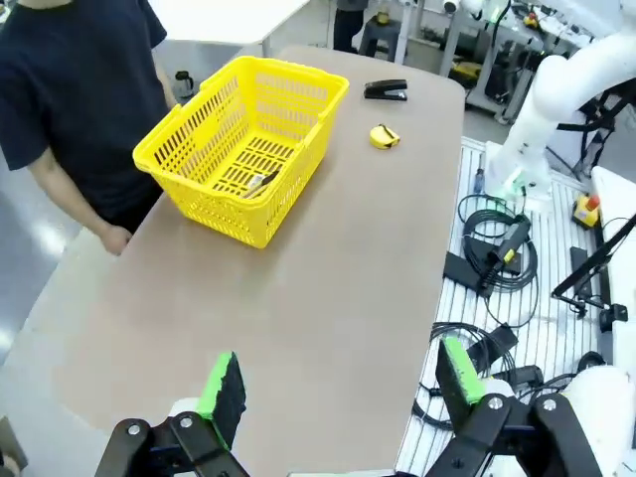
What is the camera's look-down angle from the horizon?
about 57 degrees
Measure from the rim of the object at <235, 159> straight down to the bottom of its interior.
about 19 cm
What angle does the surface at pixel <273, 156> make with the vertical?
about 88 degrees
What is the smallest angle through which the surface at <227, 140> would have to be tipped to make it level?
about 84 degrees
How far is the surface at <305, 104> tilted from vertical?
about 9 degrees
